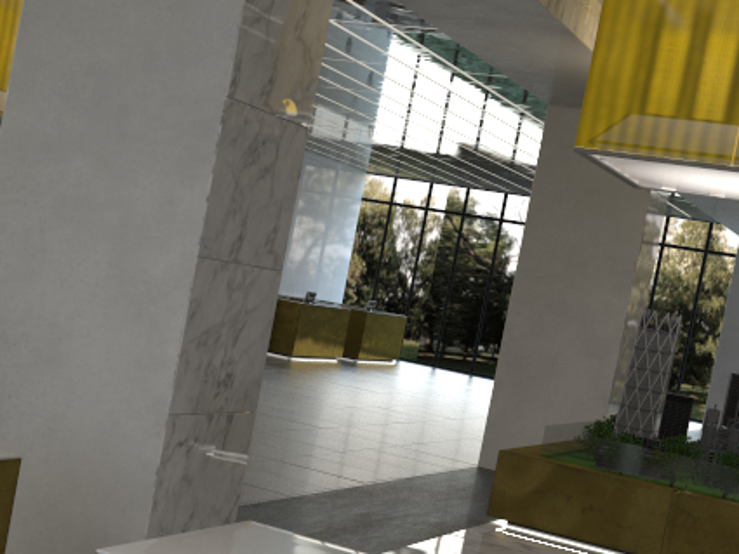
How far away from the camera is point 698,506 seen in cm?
1624

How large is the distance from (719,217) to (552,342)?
669 inches

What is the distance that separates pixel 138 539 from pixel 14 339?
5.12 ft

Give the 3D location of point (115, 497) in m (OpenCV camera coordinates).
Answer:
(-1.59, 1.39, 9.24)

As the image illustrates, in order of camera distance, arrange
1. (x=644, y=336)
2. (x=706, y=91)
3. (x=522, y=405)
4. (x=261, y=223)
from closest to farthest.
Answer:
(x=261, y=223), (x=706, y=91), (x=644, y=336), (x=522, y=405)

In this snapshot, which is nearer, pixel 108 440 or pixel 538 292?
pixel 108 440

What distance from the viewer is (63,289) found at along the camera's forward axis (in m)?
9.45

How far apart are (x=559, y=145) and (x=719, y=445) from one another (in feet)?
19.8

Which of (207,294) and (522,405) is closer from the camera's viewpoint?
(207,294)

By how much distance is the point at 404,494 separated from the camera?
59.0ft

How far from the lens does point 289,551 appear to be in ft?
22.0

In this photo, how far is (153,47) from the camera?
9347mm

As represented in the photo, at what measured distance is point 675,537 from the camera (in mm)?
16274

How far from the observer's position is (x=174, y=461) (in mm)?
9348

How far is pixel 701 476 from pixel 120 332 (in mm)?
8943

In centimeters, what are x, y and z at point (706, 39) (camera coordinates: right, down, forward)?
(329, -240, 1617)

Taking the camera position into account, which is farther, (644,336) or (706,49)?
(644,336)

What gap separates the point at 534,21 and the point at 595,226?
21.5 feet

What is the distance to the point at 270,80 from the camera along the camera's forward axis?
382 inches

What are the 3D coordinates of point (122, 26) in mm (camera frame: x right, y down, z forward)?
(-1561, -1607, 9433)

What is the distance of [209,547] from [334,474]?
12.0 meters

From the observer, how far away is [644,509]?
1640cm

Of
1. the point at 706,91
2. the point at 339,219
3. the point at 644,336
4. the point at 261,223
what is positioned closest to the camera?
the point at 261,223
